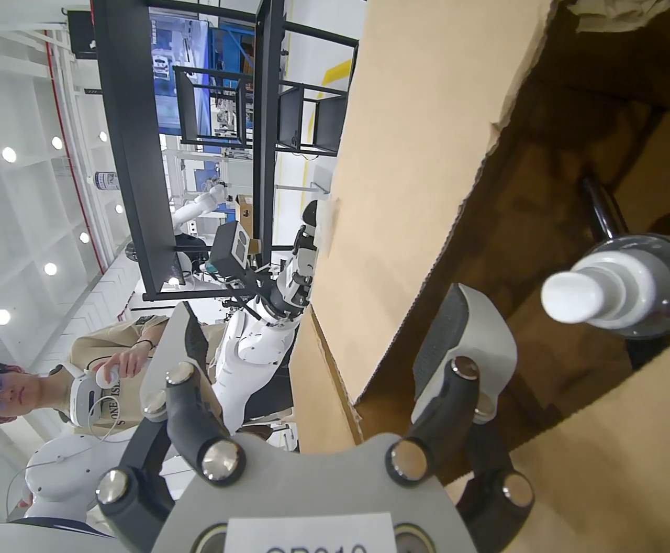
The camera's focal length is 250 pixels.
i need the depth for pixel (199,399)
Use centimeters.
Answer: 7.2 centimeters
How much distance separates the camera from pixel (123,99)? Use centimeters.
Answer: 50.9 centimeters
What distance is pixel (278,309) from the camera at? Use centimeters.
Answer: 35.9 centimeters
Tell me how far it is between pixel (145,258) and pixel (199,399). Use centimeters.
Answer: 71.7 centimeters
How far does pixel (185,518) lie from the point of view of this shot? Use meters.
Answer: 0.052 meters
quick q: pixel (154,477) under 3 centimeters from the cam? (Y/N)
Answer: N
